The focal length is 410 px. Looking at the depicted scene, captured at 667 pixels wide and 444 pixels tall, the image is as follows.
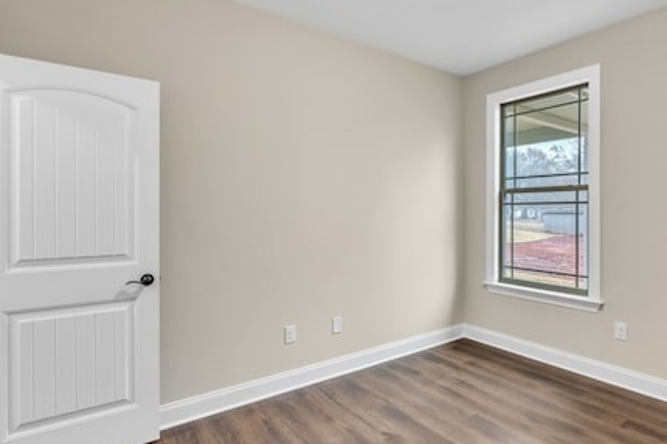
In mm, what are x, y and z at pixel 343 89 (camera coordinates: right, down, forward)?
(98, -1056, 3237)

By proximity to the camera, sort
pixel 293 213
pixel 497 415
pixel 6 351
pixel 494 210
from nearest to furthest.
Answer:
pixel 6 351, pixel 497 415, pixel 293 213, pixel 494 210

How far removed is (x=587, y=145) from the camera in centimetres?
306

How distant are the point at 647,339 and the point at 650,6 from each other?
2267 millimetres

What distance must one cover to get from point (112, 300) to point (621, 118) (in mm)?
3487

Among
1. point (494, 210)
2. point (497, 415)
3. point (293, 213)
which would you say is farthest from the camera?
point (494, 210)

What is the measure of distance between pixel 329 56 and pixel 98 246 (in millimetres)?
2052

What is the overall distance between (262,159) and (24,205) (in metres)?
1.30

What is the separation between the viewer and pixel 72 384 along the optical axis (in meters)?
2.14

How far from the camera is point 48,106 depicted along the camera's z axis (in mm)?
2073

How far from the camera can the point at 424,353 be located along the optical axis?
3.63 metres

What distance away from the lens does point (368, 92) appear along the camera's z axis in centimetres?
339

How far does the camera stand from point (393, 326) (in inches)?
140

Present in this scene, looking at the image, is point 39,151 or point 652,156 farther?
point 652,156

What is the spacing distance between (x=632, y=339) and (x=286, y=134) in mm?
2874

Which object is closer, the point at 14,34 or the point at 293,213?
the point at 14,34

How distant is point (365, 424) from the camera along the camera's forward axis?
2.47m

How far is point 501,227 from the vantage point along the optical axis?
380 cm

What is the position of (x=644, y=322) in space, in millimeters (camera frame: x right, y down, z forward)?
(2192, 702, 2698)

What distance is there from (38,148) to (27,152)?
0.05 m

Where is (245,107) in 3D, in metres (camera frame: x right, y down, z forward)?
(-0.57, -0.76, 2.78)

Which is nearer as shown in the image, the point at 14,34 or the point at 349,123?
the point at 14,34

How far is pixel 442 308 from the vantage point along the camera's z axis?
154 inches
